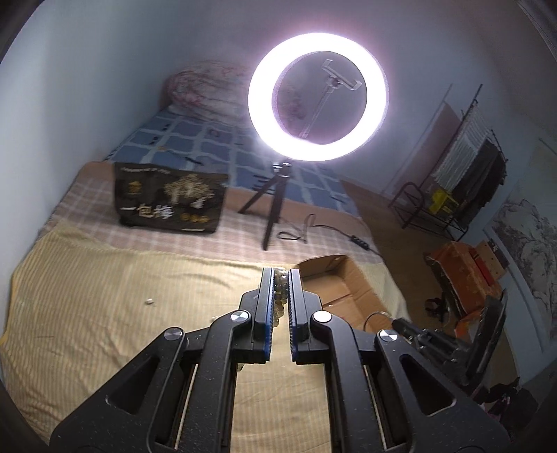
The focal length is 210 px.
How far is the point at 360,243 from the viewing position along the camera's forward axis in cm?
66.6

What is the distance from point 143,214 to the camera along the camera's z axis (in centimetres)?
37.5

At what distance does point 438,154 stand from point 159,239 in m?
2.701

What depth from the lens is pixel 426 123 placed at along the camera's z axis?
1.644 metres

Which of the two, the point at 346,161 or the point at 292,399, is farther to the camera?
the point at 346,161

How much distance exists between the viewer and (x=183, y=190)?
0.383m

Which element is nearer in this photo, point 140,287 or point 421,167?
point 140,287

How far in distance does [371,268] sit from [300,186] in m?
0.421

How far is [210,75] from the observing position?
840 millimetres

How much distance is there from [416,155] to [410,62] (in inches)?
40.13

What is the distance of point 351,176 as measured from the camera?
2.030 metres

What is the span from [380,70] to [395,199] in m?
1.954

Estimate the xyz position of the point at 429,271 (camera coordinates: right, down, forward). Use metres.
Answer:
(1.265, 0.431, 1.447)

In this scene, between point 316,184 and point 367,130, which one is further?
point 316,184

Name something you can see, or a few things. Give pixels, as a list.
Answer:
- white pearl necklace (280, 296)

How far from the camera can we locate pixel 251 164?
0.824m

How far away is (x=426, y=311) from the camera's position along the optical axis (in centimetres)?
105.9

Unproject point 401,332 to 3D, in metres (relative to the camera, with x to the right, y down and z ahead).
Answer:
(0.164, 0.151, 0.225)
